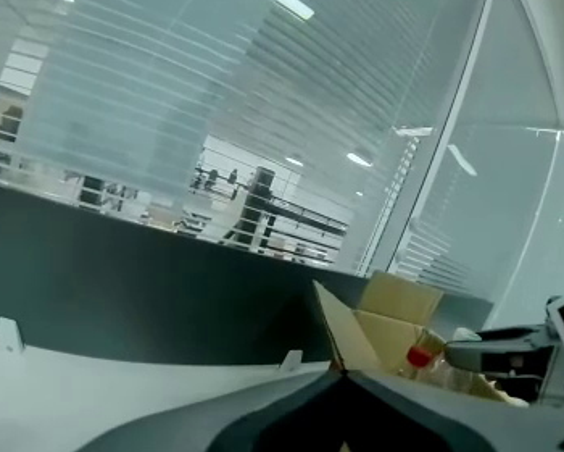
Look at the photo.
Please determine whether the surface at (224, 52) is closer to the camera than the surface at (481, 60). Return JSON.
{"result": true}
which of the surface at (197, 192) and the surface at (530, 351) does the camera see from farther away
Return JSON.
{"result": "surface at (197, 192)"}
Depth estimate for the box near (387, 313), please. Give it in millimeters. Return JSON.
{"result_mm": 428}
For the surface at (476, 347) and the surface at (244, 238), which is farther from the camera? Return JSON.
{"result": "surface at (244, 238)"}
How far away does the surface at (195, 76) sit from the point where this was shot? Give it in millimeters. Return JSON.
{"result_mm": 378}
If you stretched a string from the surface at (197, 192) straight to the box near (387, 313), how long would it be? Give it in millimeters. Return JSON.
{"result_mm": 424}
